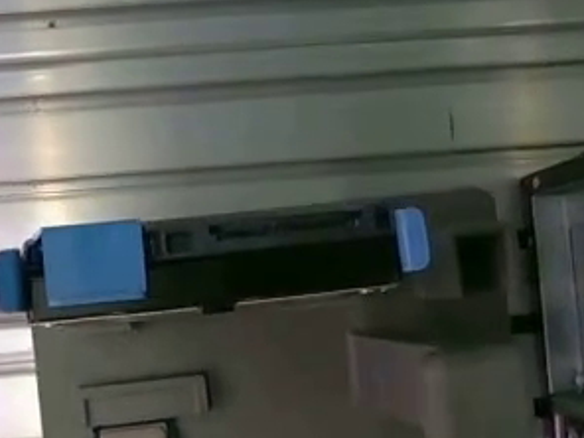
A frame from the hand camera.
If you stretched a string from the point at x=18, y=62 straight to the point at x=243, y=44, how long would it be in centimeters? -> 10.6 cm
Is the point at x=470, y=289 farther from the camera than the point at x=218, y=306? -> yes
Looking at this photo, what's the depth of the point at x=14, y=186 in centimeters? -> 35.4 cm
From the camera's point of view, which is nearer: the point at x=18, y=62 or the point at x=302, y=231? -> the point at x=302, y=231
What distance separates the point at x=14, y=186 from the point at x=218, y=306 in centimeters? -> 18.7 cm
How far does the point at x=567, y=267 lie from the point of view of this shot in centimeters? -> 37.1 cm
